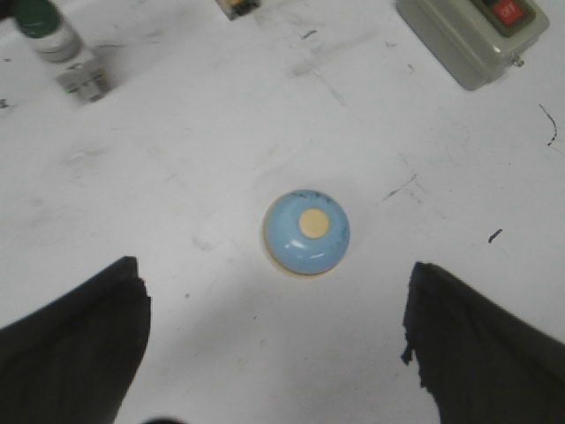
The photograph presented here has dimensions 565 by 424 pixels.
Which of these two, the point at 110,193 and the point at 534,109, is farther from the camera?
the point at 534,109

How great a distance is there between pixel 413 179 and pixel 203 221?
16.1 centimetres

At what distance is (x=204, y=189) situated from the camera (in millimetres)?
313

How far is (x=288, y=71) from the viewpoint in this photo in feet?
1.13

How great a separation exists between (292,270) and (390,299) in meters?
0.08

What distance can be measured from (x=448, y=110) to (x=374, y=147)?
0.07 m

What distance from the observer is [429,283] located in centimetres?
10.1

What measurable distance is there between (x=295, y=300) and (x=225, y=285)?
4.9 cm

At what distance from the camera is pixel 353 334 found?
297 millimetres

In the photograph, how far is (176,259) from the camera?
0.980 feet

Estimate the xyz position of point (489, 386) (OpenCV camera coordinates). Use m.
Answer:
(0.037, 0.035, 0.078)

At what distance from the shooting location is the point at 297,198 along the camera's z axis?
0.931 ft

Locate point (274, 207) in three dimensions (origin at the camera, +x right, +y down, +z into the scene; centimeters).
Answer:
(-0.5, 1.0, 28.9)

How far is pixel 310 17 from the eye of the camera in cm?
35.8

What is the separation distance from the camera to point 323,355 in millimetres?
292

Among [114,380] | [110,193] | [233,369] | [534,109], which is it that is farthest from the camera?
[534,109]

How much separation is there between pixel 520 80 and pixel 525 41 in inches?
2.30

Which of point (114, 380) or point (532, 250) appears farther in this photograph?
point (532, 250)

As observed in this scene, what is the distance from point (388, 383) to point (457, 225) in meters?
0.12

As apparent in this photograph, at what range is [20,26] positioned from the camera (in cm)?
24.4

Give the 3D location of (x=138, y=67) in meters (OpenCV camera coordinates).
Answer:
(-0.110, -0.095, 0.331)

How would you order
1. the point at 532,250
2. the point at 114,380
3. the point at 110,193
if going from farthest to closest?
1. the point at 532,250
2. the point at 110,193
3. the point at 114,380

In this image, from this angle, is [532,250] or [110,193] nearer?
[110,193]
